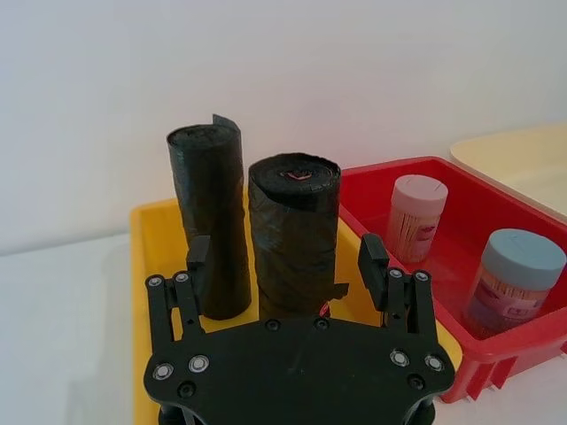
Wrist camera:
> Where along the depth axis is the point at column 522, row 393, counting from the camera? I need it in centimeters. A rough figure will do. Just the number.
25
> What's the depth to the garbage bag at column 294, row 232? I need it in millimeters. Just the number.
182
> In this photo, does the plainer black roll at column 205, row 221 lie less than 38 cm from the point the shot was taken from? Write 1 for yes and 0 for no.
1
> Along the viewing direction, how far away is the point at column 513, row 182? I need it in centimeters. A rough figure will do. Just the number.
51
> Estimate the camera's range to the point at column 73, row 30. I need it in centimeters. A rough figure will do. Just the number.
29
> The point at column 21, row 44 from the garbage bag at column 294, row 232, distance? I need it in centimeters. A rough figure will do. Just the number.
28
